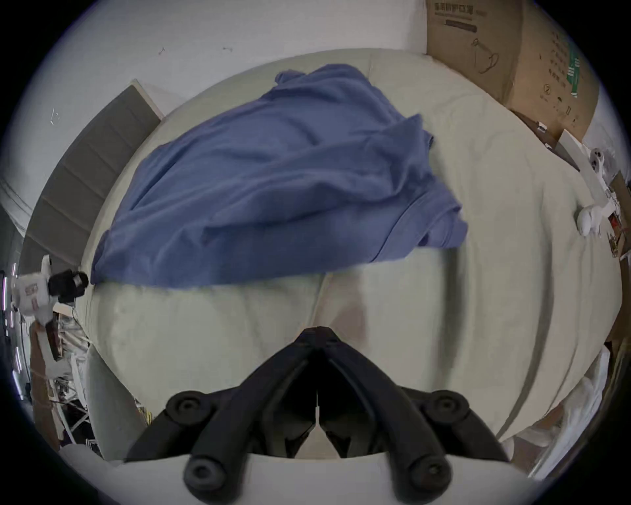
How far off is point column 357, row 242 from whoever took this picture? About 15.2 centimeters from the camera.
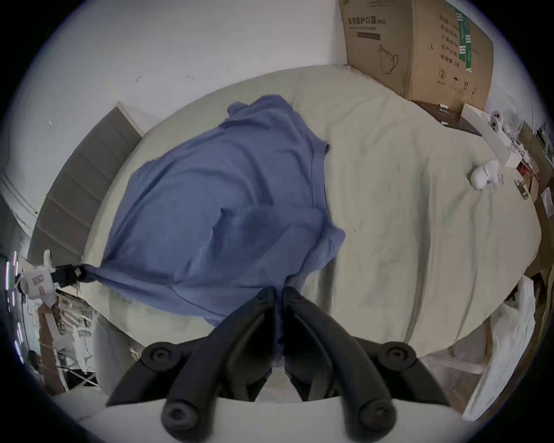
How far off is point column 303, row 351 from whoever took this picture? About 6.4 centimeters from the camera.
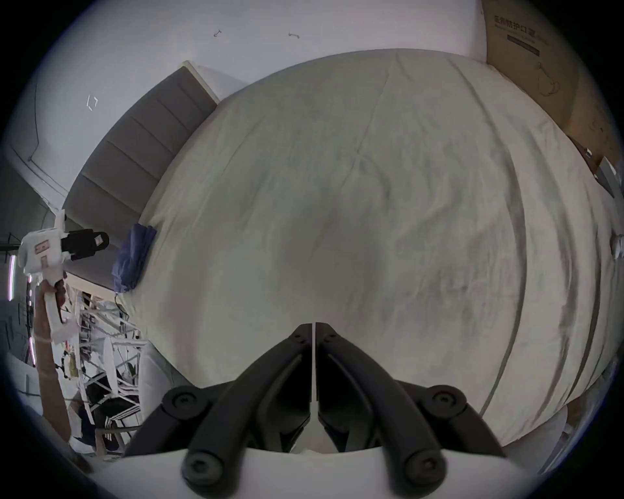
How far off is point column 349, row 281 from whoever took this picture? About 16.7 centimeters from the camera.
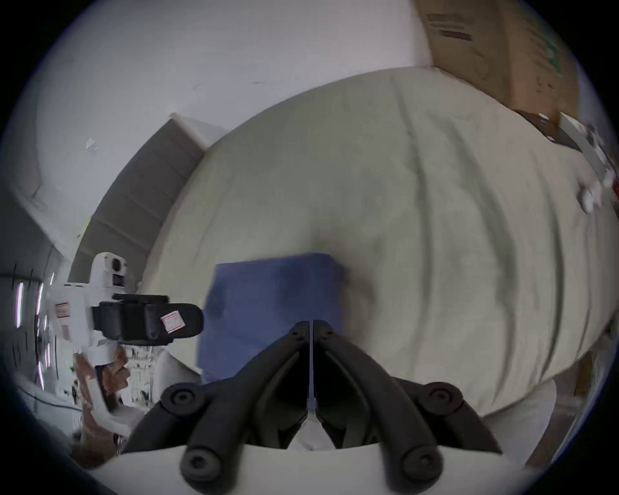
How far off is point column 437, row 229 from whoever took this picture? About 19.2 centimeters from the camera.
